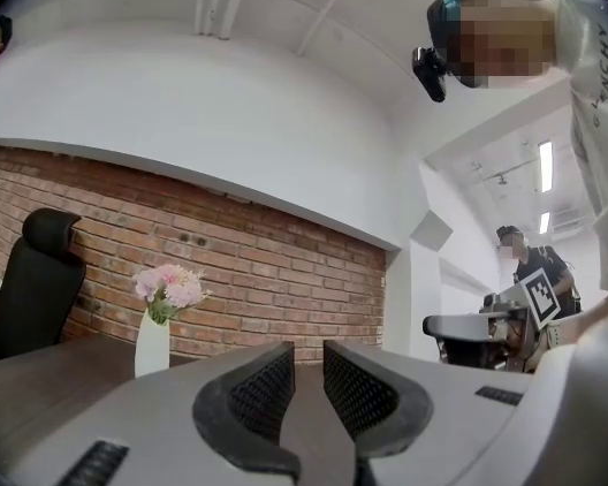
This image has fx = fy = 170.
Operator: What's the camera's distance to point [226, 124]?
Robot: about 715 mm
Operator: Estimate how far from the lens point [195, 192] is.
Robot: about 722 mm
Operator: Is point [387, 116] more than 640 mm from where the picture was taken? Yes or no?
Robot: yes
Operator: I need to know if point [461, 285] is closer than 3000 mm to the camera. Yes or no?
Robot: yes
